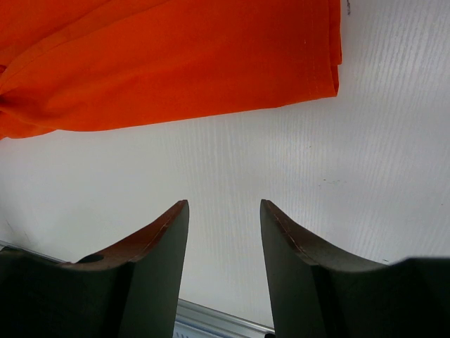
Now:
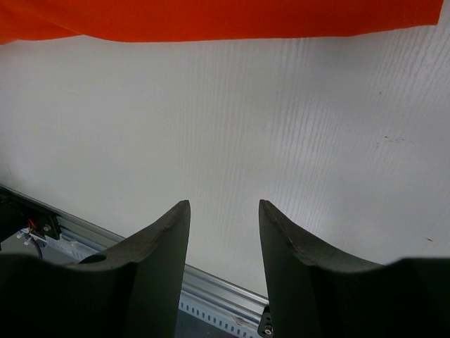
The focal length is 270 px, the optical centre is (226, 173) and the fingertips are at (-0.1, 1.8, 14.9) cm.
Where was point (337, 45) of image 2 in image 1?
[270, 115]
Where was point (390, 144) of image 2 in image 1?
[329, 185]
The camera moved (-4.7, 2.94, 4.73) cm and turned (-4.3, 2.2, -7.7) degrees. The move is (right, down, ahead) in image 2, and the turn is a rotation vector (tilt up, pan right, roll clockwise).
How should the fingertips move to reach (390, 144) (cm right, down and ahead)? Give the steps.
Match in image 1: (329, 185)
Lens distortion: small
Without the rotation = (329, 185) rotated by (4.3, -2.2, 7.7) degrees = (316, 178)
Shift in x = 316 - 390 = -74 px
Pixels from centre = 316 - 226 = 90 px
Depth = (focal length · move right - pixels from centre · move ahead) / shift = (270 · (-4.7) - 90 · 4.73) / (-74) = (-1269 - 425.7) / (-74) = -1694.7 / (-74) = 22.9 cm
Right of the camera ≈ 14.1 cm
Down from the camera ≈ -2.5 cm
From the fingertips = (right, down, depth) - fingertips = (14.1, -2.5, 22.9) - (-0.1, 1.8, 14.9) = (14.2, -4.3, 8.0) cm
Between the fingers? no
